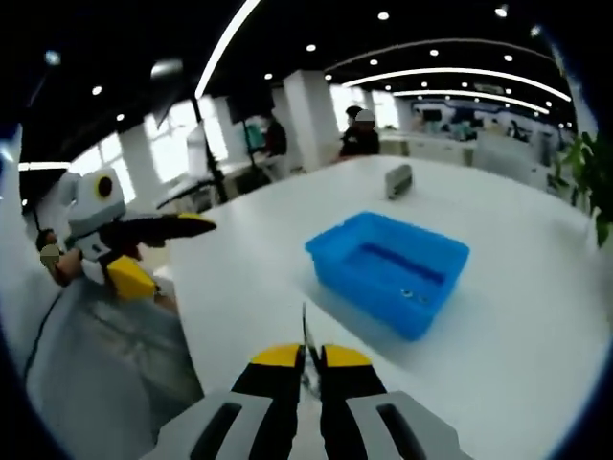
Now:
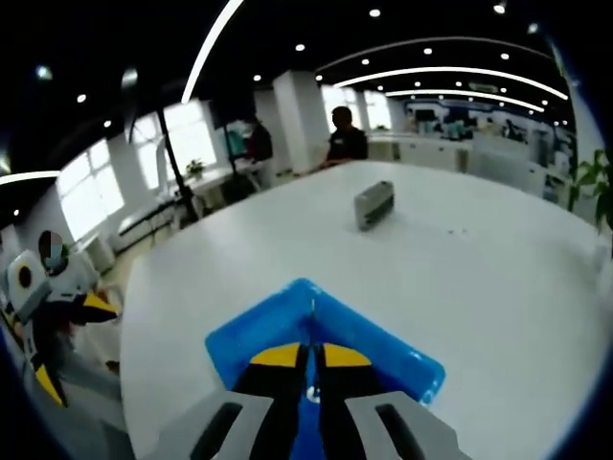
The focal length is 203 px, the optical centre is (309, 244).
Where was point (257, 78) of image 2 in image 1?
[268, 76]
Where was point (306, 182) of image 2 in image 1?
[329, 170]
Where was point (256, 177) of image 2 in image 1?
[271, 171]
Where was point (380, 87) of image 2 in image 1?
[388, 87]
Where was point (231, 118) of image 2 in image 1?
[248, 113]
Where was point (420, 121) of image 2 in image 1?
[428, 121]
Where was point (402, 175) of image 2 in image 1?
[417, 164]
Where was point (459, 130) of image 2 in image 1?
[465, 131]
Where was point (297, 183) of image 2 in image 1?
[320, 171]
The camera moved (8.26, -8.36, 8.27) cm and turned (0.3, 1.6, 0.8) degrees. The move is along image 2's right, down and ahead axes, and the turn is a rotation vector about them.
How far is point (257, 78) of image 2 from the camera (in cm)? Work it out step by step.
In image 1: (268, 76)
Lens distortion: too large to triangulate
Estimated depth ≈ 302.8 cm
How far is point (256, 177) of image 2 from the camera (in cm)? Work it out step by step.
In image 1: (271, 171)
Lens distortion: small
Without the rotation = (271, 171) rotated by (-0.3, -1.6, -0.8) degrees = (264, 172)
Parallax in x = 264 - 256 = 8 px, too small to triangulate
Estimated depth ≈ 221.5 cm
